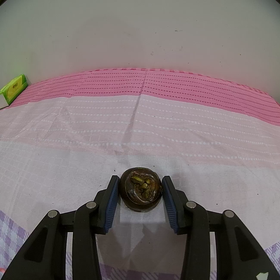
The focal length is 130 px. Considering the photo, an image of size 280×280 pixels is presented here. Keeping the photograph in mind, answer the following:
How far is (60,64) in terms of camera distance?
0.310 metres

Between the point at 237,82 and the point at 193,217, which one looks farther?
the point at 237,82

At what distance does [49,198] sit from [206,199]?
161mm

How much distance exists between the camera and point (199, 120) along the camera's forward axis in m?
0.186

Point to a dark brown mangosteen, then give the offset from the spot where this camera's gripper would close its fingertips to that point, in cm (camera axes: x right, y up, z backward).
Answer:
[140,193], offset (-0.2, 0.4, 3.5)

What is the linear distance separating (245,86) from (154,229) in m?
0.427

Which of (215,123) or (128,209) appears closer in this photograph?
(128,209)

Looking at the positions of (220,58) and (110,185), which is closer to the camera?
(110,185)

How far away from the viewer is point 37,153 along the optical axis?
14.3cm

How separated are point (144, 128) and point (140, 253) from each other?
0.140 meters

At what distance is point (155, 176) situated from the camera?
102 mm

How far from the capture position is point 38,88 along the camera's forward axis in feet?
0.990

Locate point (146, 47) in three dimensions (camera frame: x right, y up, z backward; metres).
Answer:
(0.017, 0.235, -0.279)

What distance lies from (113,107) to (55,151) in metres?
0.112

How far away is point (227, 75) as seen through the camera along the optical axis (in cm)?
28.8

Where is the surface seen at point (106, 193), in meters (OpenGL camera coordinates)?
(-0.023, -0.036, -0.084)

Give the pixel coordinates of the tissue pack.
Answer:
[11, 90]

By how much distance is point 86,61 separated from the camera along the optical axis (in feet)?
1.016

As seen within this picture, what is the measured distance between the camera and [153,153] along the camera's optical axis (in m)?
0.144
